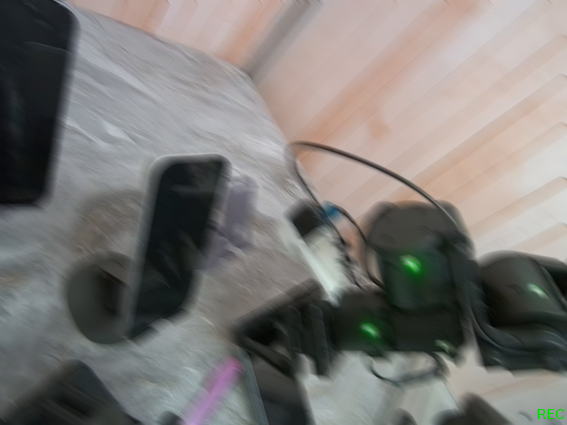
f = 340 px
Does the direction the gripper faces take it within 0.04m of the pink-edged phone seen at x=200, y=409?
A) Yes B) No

B

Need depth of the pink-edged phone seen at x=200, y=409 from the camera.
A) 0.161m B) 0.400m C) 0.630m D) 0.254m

A

